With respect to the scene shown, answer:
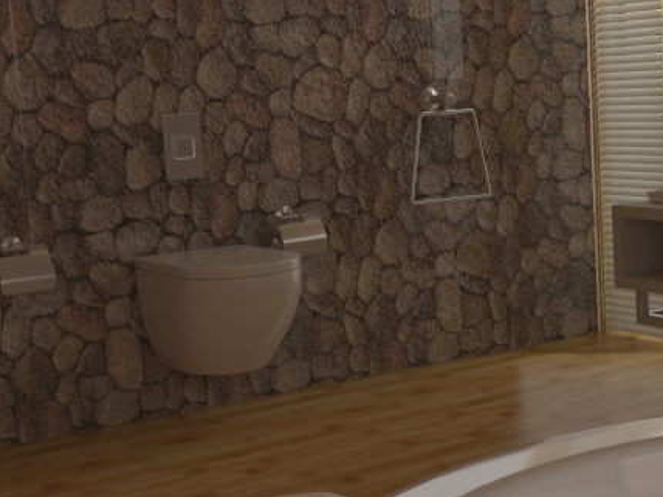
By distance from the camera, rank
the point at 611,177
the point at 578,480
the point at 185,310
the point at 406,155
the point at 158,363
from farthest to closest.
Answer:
the point at 611,177 > the point at 406,155 > the point at 158,363 > the point at 185,310 > the point at 578,480

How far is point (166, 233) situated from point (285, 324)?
0.52 m

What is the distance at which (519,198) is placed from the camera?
4.92m

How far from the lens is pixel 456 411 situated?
4.13 m

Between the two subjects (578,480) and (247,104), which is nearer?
(578,480)

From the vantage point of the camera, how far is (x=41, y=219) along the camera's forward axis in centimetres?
409

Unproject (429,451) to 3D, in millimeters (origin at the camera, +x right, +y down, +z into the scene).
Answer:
(267, 551, 3710)

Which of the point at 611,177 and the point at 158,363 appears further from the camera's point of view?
the point at 611,177

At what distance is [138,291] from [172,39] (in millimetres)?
774

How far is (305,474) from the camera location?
358 cm

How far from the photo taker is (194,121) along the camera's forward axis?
4.28 m

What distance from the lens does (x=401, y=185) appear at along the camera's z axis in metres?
4.68

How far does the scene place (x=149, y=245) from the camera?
4249 mm

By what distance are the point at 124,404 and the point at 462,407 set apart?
40.6 inches

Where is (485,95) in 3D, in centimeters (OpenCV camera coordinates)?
(54, -54, 482)

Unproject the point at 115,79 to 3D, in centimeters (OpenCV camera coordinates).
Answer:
(-64, -50, 416)

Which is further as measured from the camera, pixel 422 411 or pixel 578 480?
pixel 422 411

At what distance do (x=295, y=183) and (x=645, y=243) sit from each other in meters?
1.15

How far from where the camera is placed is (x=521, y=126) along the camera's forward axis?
4902mm

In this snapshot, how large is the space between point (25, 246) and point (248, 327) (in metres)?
0.67

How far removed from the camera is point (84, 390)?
13.7 feet

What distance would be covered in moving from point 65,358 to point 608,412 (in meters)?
1.61

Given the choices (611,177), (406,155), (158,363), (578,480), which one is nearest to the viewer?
(578,480)
